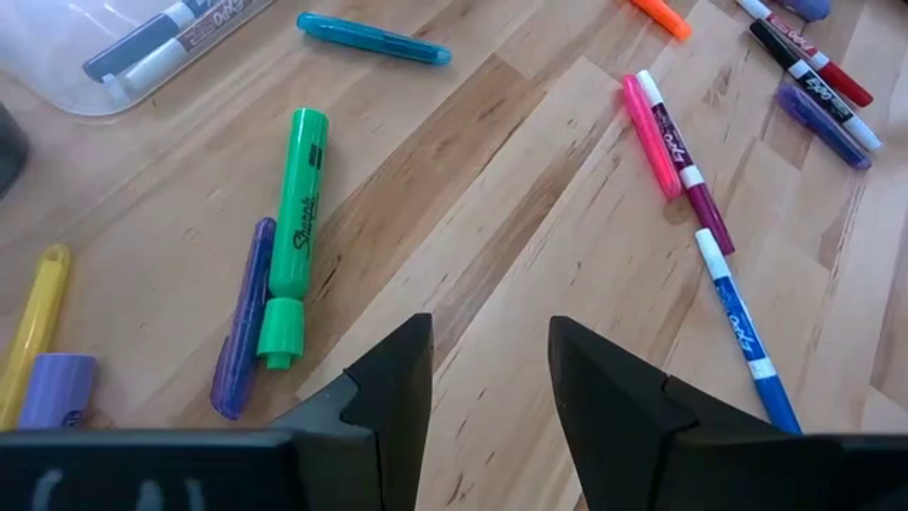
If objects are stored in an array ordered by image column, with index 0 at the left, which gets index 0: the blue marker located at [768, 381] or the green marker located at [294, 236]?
the green marker

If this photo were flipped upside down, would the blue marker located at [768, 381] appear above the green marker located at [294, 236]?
yes

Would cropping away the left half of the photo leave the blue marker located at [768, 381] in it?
yes

